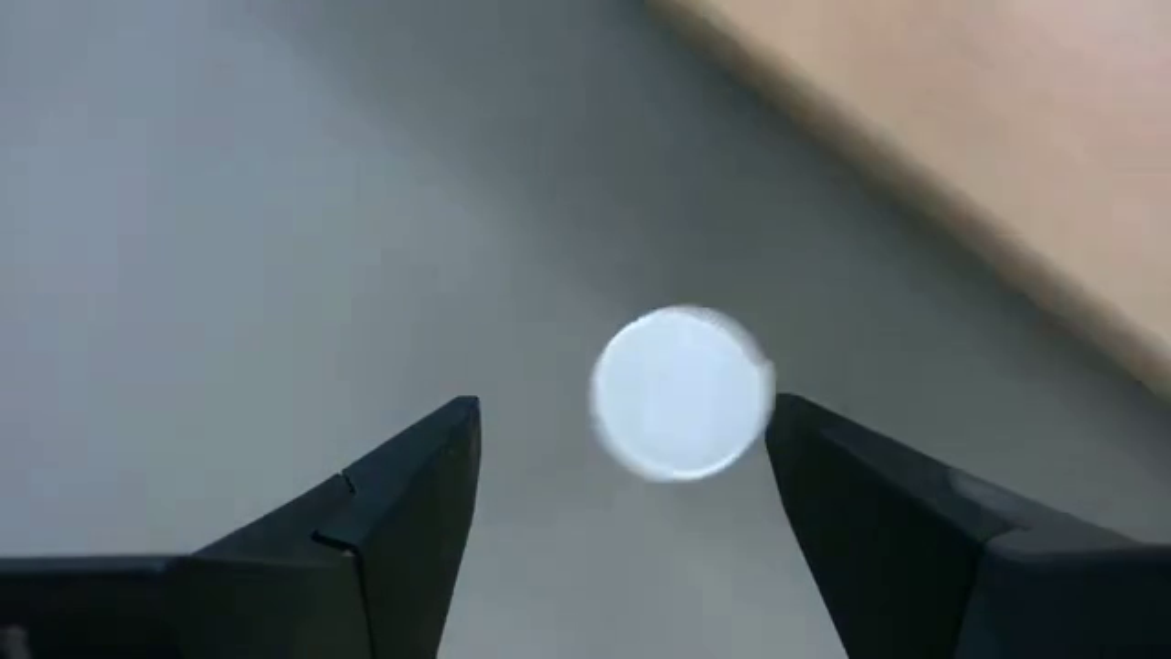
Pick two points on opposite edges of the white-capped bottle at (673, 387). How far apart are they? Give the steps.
Real span ≈ 2.6 cm
Opposite edges: (620, 329), (738, 457)
Span in pixels = √((738 - 620)² + (457 - 329)²) = 174 px
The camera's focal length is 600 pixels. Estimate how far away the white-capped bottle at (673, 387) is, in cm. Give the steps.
Depth = focal length × real span / span in pixels = 600 × 2.6 / 174 = 9.0 cm
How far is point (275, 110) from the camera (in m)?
0.165
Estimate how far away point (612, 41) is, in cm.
14.9
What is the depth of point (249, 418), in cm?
16.9
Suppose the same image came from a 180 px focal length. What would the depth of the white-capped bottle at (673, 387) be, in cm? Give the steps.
Depth = focal length × real span / span in pixels = 180 × 2.6 / 174 = 2.7 cm
